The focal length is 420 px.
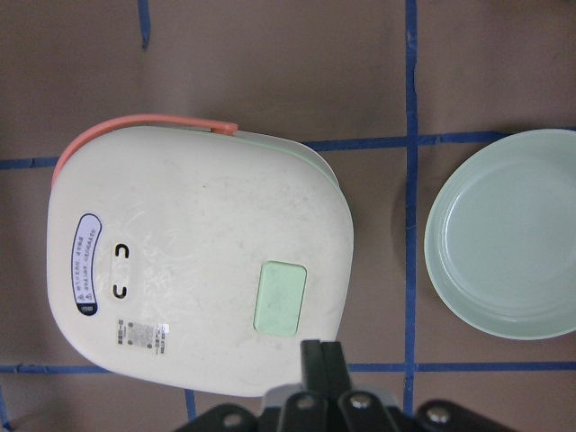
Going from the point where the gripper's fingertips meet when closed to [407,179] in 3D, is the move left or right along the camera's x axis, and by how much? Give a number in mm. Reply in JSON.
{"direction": "right", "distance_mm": 98}

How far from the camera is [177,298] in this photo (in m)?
0.239

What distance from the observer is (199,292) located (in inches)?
9.35

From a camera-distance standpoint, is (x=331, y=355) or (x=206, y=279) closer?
(x=331, y=355)

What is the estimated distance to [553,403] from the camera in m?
0.439

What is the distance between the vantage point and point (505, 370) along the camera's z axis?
1.428ft

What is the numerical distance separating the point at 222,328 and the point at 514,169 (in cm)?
29.8

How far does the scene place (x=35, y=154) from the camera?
42.5 cm

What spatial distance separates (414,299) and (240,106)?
0.260m

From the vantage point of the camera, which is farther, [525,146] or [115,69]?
[115,69]

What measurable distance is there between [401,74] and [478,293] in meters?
0.223

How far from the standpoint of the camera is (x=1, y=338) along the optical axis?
0.479 m

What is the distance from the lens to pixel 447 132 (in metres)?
0.386

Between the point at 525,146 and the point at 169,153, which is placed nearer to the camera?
the point at 169,153

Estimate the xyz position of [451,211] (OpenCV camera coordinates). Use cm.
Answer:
(14.8, -0.1, 38.9)

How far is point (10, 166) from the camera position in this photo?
1.411 feet

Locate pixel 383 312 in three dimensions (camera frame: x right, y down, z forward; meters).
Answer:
(0.094, 0.104, 0.433)

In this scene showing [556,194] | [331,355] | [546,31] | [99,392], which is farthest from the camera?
[99,392]

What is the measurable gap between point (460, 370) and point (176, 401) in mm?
317

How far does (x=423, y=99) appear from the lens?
1.252 feet

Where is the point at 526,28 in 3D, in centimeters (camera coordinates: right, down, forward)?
(20.3, -16.1, 36.0)

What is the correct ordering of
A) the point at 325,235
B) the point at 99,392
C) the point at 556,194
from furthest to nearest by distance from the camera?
the point at 99,392
the point at 556,194
the point at 325,235

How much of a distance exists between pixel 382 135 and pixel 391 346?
222 mm

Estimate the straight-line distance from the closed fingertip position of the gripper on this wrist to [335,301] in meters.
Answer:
0.085

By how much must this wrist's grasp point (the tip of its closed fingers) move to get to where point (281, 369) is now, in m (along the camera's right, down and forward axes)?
(-0.018, 0.033, 0.089)

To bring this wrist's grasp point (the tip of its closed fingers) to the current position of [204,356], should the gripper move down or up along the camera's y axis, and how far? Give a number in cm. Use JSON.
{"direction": "down", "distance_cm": 2.6}

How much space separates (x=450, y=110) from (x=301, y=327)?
0.835ft
